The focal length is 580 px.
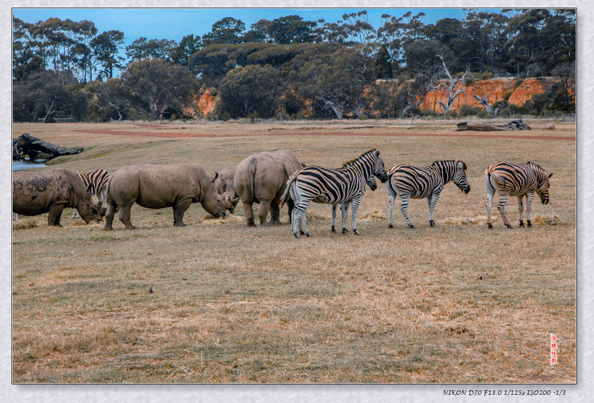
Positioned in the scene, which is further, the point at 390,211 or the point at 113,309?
the point at 390,211

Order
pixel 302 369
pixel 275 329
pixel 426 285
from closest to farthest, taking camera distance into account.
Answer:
1. pixel 302 369
2. pixel 275 329
3. pixel 426 285

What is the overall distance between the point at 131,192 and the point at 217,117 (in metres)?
27.7

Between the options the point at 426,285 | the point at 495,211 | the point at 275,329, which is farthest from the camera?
the point at 495,211

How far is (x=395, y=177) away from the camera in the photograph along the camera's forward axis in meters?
15.0

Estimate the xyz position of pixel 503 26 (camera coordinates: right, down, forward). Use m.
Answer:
(5.81, -4.92, 16.34)

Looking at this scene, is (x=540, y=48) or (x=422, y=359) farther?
(x=540, y=48)

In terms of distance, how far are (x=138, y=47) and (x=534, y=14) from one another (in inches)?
342

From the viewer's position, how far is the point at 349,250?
12.0 metres

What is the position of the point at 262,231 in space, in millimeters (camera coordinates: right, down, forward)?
(-874, 749, 14680)

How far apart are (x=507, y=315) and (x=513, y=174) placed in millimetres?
7598

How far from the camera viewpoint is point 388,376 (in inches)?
226

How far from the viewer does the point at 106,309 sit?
321 inches

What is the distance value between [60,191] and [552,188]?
16038mm

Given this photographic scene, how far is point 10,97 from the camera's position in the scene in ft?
23.8

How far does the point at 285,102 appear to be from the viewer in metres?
46.0

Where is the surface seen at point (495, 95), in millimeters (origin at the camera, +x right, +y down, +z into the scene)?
(14844, -7955, 43438)

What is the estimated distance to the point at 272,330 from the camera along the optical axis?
7.15 metres

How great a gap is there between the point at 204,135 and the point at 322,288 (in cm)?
3180

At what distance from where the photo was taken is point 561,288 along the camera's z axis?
894 centimetres

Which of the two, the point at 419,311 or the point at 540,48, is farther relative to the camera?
the point at 540,48

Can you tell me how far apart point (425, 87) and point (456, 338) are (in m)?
51.4

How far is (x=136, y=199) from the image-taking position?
15508 mm
